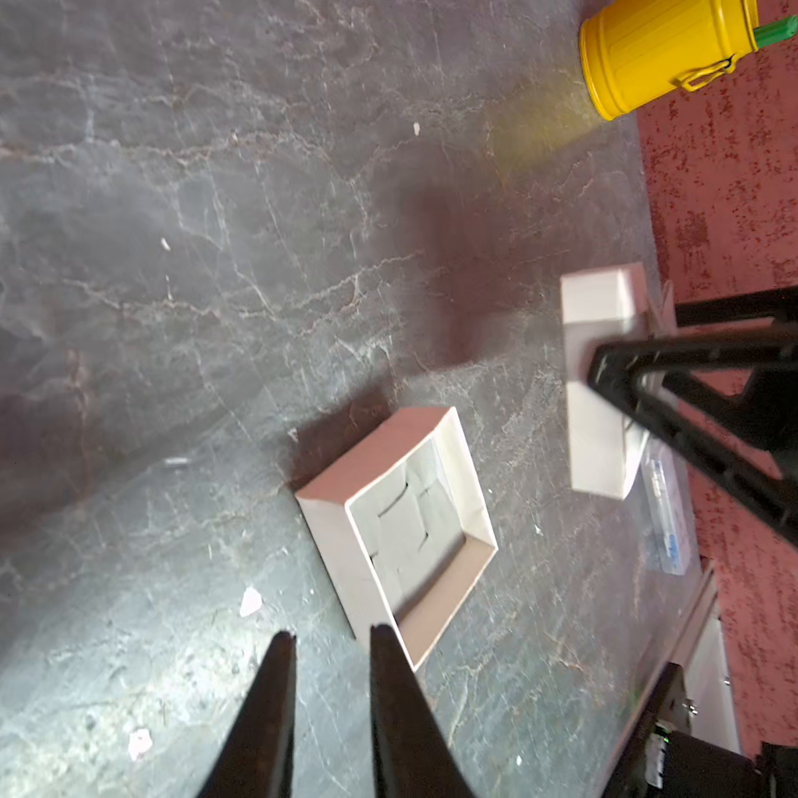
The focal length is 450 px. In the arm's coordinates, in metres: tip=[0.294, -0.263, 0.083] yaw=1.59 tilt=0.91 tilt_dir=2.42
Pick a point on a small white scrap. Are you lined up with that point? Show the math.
Small white scrap: at (253, 600)
Where the gripper would land if lowered vertically: (193, 586)
Error right in the image ≈ 0.023 m
Error up in the image ≈ -0.008 m
Image right, in the arm's axes = (cos(yaw), sin(yaw)) = (cos(1.59), sin(1.59)) = (-0.019, 1.000)
Image up, in the arm's axes = (-sin(yaw), cos(yaw)) = (-1.000, -0.019)
Move = error right × image right + error up × image up = 0.023 × (-0.019, 1.000) + (-0.008) × (-1.000, -0.019) = (0.008, 0.023) m
Goal = tip + move = (0.294, -0.263) + (0.008, 0.023) = (0.302, -0.240) m
Length of the move = √(0.008² + 0.023²) = 0.024 m
Lined up (within 0.02 m)? 0.024 ≥ 0.02, so no
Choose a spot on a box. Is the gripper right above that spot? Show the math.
Box: at (394, 505)
Where the gripper would land if lowered vertically: (193, 586)
Error right in the image ≈ 0.080 m
Error up in the image ≈ 0.021 m
Image right, in the arm's axes = (cos(yaw), sin(yaw)) = (cos(1.59), sin(1.59)) = (-0.019, 1.000)
Image up, in the arm's axes = (-sin(yaw), cos(yaw)) = (-1.000, -0.019)
Move = error right × image right + error up × image up = 0.080 × (-0.019, 1.000) + 0.021 × (-1.000, -0.019) = (-0.023, 0.080) m
Goal = tip + move = (0.294, -0.263) + (-0.023, 0.080) = (0.271, -0.183) m
Length of the move = √((-0.023)² + 0.080²) = 0.083 m
Lined up (within 0.02 m)? 0.083 ≥ 0.02, so no
